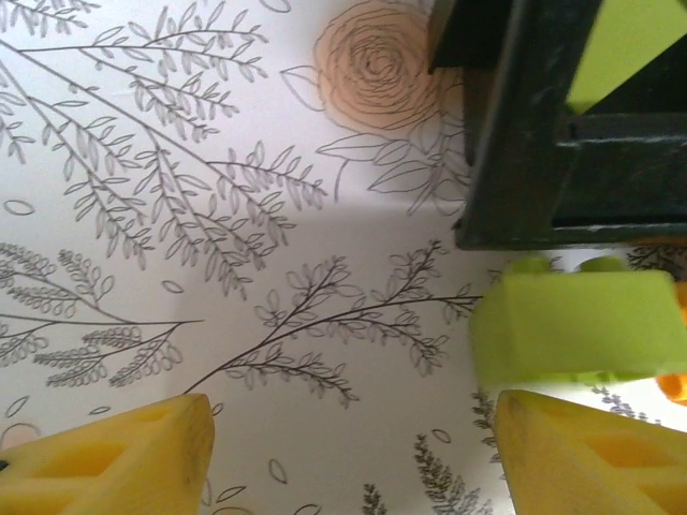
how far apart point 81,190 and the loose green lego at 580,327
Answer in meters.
0.126

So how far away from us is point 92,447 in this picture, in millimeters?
71

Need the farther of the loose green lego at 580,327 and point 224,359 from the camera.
point 224,359

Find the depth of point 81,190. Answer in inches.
4.4

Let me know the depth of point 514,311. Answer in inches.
3.3

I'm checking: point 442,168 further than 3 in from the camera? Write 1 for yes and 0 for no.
1

